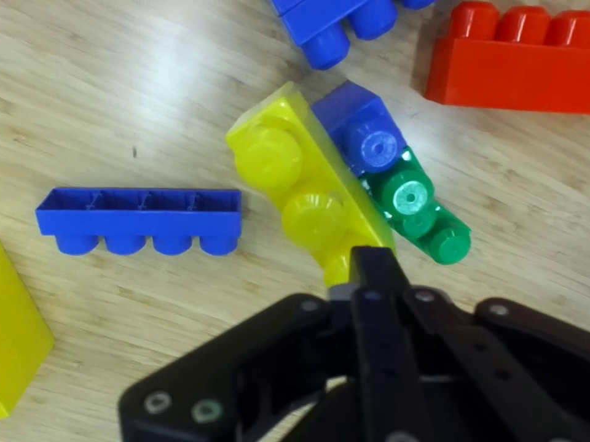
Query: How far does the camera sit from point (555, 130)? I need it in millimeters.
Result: The depth is 315 mm.
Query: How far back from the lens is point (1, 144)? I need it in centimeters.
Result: 30.3 cm from the camera.
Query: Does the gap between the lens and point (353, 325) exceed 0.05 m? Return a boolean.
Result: True
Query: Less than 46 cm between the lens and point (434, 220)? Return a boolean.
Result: True
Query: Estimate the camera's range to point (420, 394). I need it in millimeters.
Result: Point (420, 394) sits about 82 mm away.
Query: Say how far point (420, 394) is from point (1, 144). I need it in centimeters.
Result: ~32.2 cm
